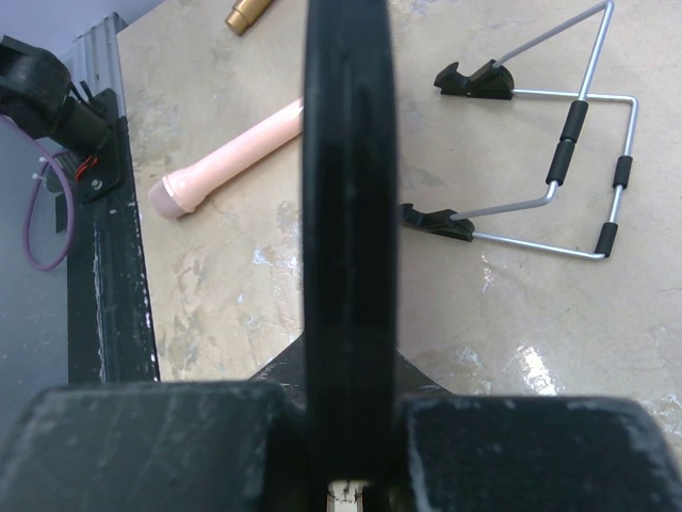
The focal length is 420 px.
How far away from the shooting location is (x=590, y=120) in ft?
1.19

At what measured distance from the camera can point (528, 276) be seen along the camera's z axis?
1.097 feet

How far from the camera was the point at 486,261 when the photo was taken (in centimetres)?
35.0

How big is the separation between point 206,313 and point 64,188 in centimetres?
31.7

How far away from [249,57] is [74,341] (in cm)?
41.7

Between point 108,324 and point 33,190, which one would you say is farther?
point 33,190

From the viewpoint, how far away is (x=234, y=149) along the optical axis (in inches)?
17.87

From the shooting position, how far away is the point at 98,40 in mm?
720

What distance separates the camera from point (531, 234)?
34.5 cm

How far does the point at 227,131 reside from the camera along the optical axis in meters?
0.52

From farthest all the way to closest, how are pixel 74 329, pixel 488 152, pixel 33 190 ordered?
pixel 33 190
pixel 74 329
pixel 488 152

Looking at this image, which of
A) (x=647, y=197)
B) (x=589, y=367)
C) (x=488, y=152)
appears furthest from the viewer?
(x=488, y=152)

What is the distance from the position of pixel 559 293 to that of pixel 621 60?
227 millimetres

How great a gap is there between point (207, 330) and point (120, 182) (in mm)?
267

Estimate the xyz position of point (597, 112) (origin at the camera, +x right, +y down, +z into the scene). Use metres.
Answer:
(0.216, -0.131, 0.362)

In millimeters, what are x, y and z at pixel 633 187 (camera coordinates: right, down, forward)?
(226, -60, 331)

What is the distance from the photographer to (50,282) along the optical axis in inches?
20.79

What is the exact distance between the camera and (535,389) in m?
0.30

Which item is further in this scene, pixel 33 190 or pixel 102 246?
pixel 33 190

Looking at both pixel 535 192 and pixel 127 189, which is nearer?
pixel 535 192

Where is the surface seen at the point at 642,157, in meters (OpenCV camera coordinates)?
(0.237, -0.085, 0.336)

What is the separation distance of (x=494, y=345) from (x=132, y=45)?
722 mm

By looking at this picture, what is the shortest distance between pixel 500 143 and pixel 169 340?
382 mm
